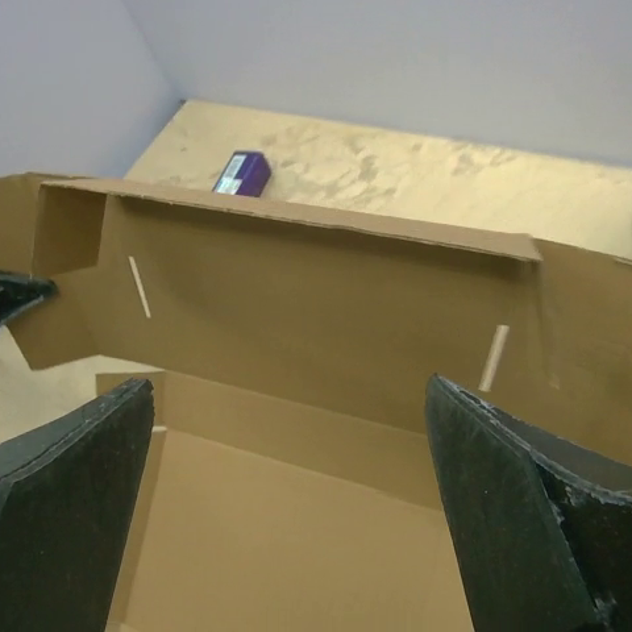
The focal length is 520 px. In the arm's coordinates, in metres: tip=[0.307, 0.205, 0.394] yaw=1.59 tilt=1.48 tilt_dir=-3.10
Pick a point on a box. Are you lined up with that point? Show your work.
Box: pixel (299, 323)
Spot straight below the gripper: (415, 578)
Offset right in the picture: about -0.040 m
Offset up in the picture: about 0.135 m
Picture right, in the arm's axes = (cos(yaw), sin(yaw)) = (cos(1.59), sin(1.59)) = (-0.019, 1.000)
Picture up, in the arm's axes = (-sin(yaw), cos(yaw)) = (-1.000, -0.019)
Move = offset right * picture right + offset up * picture up = -0.040 * (-0.019, 1.000) + 0.135 * (-1.000, -0.019) = (-0.134, -0.043) m
Target = tip + move = (0.307, 0.205) + (-0.134, -0.043) = (0.173, 0.162) m
Distance to move = sqrt((-0.134)^2 + (-0.043)^2) = 0.141 m
Lined up (within 0.02 m)? 0.141 >= 0.02, so no
